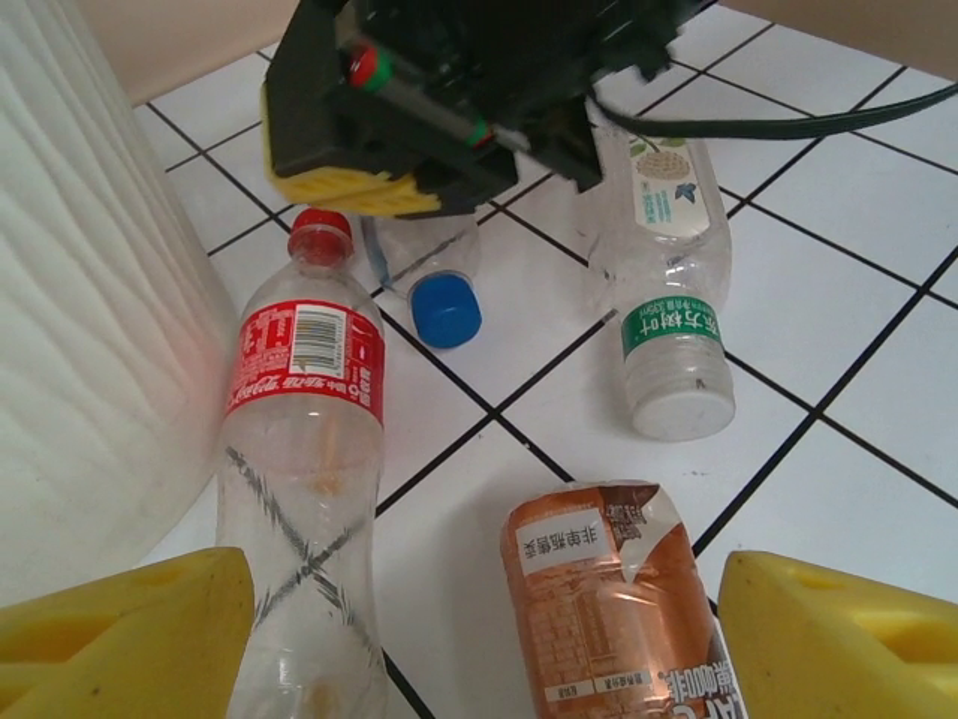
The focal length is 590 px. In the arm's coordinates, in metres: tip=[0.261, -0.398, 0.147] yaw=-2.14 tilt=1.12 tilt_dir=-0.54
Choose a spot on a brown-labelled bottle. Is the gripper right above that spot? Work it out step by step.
Brown-labelled bottle: at (614, 598)
Spot straight below the gripper: (505, 706)
Gap right in the image ≈ 0.032 m
Gap up in the image ≈ 0.018 m
Image right, in the arm's axes = (cos(yaw), sin(yaw)) = (cos(-2.14), sin(-2.14)) = (-0.539, -0.842)
Image up, in the arm's axes = (-sin(yaw), cos(yaw)) = (0.842, -0.539)
Move = gap right × image right + gap up × image up = 0.032 × (-0.539, -0.842) + 0.018 × (0.842, -0.539) = (-0.002, -0.037) m
New position = tip + move = (0.261, -0.398) + (-0.002, -0.037) = (0.259, -0.435) m
Length of the move = √((-0.002)² + (-0.037)²) = 0.037 m
Lined up (within 0.02 m)? 0.037 ≥ 0.02, so no
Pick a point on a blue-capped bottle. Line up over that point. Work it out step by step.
Blue-capped bottle: at (446, 312)
Spot straight below the gripper: (505, 706)
Gap right in the image ≈ -0.021 m
Gap up in the image ≈ 0.147 m
Image right, in the arm's axes = (cos(yaw), sin(yaw)) = (cos(-2.14), sin(-2.14)) = (-0.539, -0.842)
Image up, in the arm's axes = (-sin(yaw), cos(yaw)) = (0.842, -0.539)
Move = gap right × image right + gap up × image up = -0.021 × (-0.539, -0.842) + 0.147 × (0.842, -0.539) = (0.135, -0.062) m
New position = tip + move = (0.261, -0.398) + (0.135, -0.062) = (0.396, -0.460) m
Length of the move = √(0.135² + (-0.062)²) = 0.149 m
Lined up already (within 0.02 m)? 0.149 ≥ 0.02, so no
